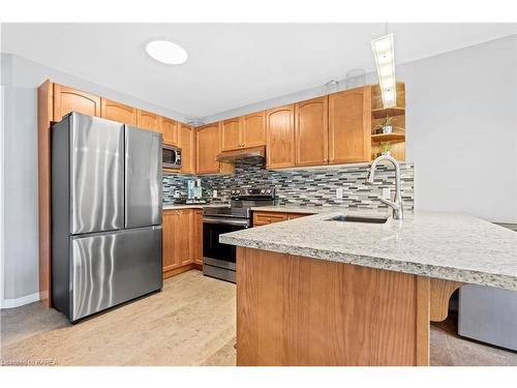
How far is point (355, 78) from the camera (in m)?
2.574
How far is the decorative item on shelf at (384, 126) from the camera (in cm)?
248.4
